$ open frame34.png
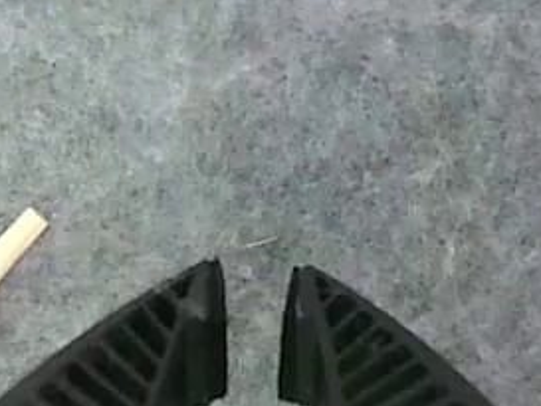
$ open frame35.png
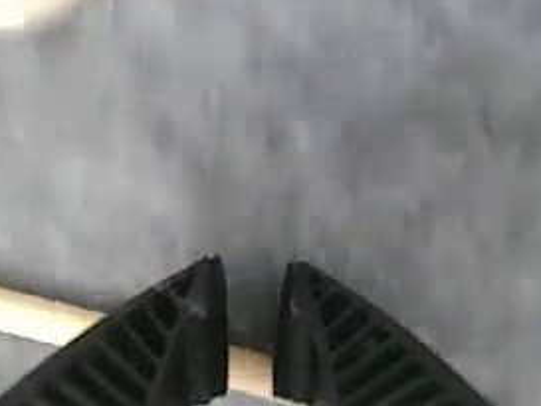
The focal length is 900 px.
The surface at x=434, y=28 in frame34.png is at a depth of 0.151 m.
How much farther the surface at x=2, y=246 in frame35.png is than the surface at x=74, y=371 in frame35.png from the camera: 0.024 m.
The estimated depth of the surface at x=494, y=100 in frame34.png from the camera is 0.150 m.
